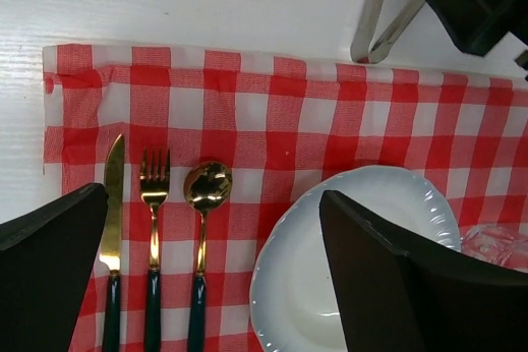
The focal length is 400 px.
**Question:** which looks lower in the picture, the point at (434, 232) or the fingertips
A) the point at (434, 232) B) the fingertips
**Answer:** A)

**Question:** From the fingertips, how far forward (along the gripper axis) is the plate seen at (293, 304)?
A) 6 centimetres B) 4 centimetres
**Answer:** B)

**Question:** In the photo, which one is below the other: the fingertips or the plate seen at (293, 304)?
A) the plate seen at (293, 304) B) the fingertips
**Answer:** A)

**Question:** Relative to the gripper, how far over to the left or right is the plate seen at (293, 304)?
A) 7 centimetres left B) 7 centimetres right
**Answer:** B)

